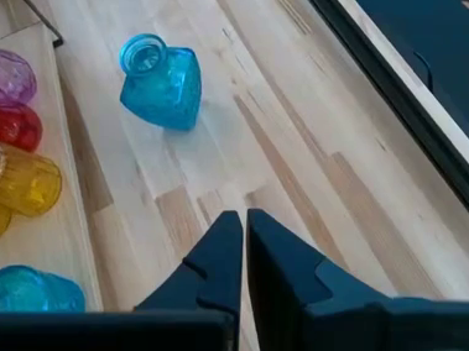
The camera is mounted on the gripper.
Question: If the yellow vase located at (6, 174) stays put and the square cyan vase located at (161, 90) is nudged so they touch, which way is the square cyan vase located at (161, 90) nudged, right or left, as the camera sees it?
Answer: left

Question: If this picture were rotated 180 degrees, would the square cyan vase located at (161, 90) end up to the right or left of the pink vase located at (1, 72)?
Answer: left

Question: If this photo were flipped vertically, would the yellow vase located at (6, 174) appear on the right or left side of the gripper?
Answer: left

